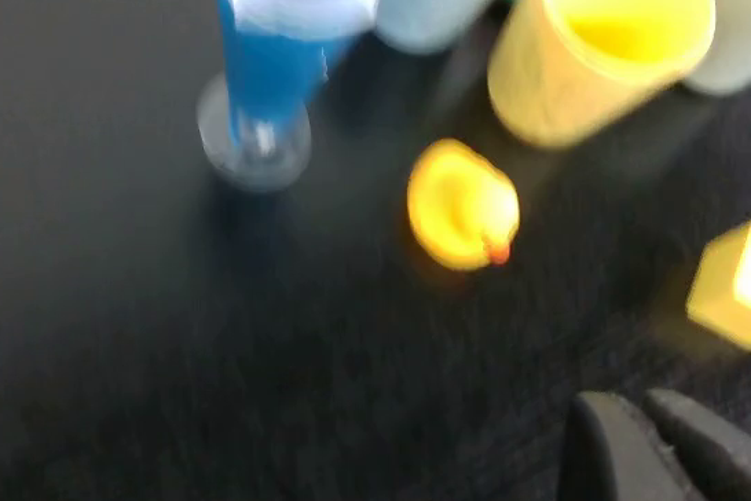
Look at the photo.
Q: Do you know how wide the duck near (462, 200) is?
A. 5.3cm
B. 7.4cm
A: A. 5.3cm
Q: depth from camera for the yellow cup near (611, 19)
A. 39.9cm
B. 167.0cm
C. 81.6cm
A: A. 39.9cm
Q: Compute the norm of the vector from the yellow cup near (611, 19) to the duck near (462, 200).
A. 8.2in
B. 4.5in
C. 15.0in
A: B. 4.5in
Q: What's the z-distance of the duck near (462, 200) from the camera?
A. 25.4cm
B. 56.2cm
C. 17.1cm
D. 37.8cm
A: D. 37.8cm
